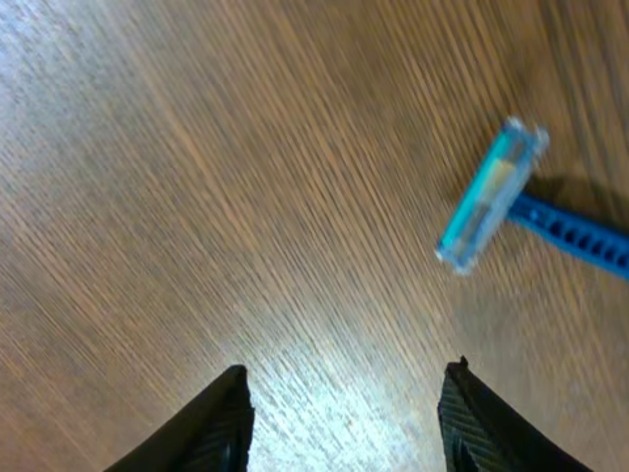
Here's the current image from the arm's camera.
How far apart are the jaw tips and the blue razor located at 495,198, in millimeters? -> Around 62 mm
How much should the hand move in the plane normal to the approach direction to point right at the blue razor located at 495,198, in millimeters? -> Right by 40 mm, up by 31 mm
